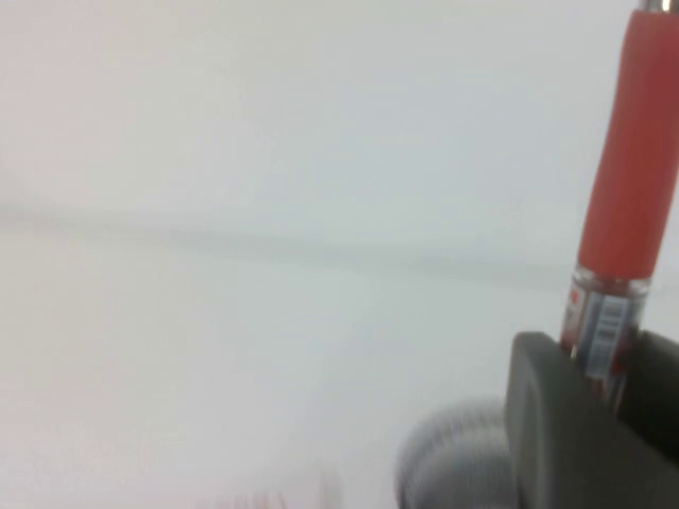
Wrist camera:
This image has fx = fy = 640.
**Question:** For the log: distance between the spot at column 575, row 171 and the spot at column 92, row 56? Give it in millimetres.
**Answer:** 439 mm

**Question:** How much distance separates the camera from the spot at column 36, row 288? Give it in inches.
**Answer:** 28.8 in

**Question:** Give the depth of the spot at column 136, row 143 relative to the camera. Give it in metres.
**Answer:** 0.650 m

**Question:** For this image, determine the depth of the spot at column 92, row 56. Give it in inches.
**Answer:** 23.5 in

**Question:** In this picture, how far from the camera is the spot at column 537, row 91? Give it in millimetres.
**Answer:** 488 mm

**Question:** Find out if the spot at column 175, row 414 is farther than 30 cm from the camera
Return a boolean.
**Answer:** True

